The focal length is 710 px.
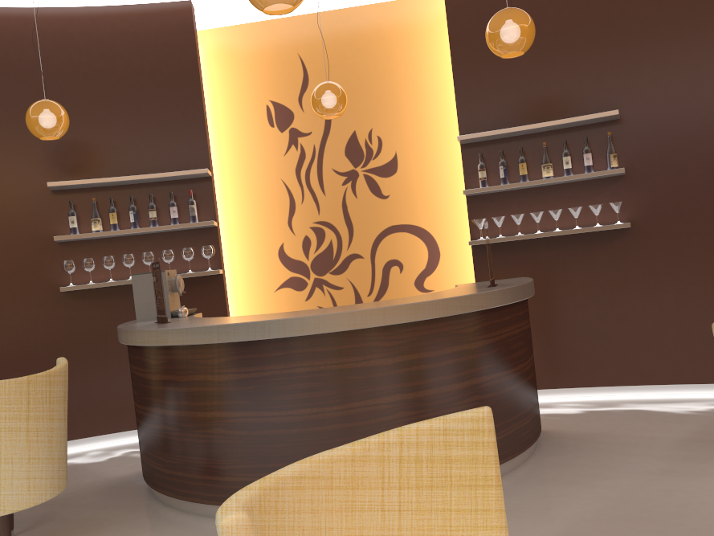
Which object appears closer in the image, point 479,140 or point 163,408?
point 163,408

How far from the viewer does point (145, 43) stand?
624 cm

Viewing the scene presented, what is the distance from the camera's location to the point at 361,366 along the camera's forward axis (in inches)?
149

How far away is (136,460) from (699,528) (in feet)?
13.2

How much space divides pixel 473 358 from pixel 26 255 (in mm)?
3990

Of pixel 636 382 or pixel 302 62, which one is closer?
pixel 636 382

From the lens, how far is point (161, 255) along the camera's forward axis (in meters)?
6.11

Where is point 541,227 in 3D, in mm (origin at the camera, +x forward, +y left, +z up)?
(5968, -1538, 334)

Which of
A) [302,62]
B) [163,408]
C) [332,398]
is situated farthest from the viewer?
[302,62]

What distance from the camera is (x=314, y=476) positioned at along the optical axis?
1364 millimetres

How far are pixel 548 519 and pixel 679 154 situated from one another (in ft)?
11.0

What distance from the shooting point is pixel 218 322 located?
156 inches

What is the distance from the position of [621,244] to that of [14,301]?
5.02 m

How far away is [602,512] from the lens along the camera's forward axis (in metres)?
3.49

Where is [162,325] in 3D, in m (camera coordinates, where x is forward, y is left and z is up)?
(4.23, 1.16, -0.35)

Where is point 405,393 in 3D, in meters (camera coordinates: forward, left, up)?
(3.83, -0.26, -0.67)

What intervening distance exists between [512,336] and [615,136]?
2314 mm

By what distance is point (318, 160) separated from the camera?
23.0 feet

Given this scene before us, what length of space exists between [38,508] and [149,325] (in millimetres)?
1431

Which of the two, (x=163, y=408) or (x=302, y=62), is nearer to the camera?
(x=163, y=408)

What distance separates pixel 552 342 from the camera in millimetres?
5978

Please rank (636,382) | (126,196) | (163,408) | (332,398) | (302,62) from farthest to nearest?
(302,62) → (126,196) → (636,382) → (163,408) → (332,398)

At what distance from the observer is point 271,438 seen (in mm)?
3797
